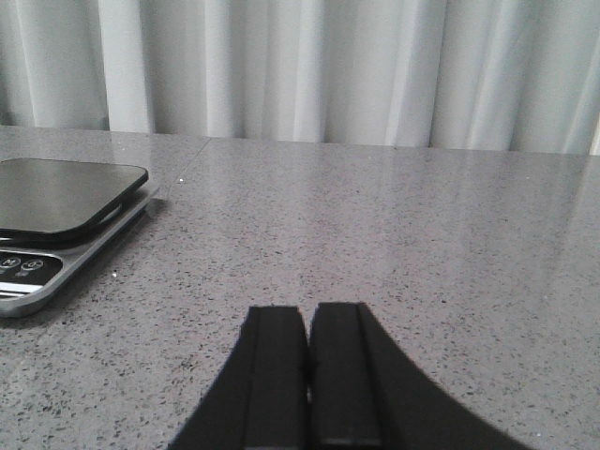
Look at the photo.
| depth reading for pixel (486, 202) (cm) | 48.3 |
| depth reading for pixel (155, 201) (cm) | 44.8 |
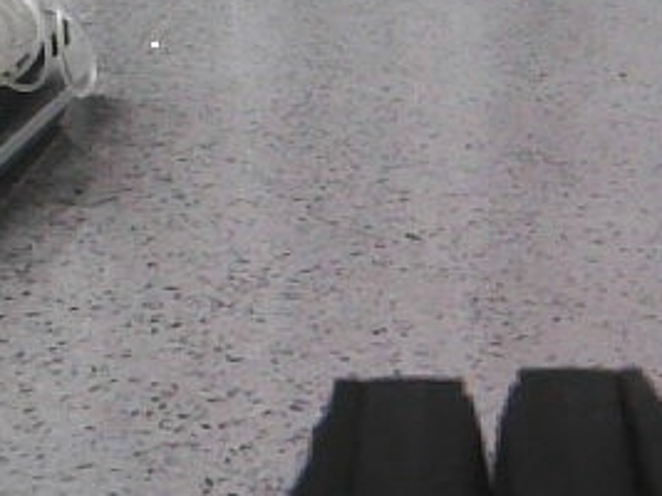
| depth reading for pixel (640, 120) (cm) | 44.2 |
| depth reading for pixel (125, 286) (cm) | 33.6 |
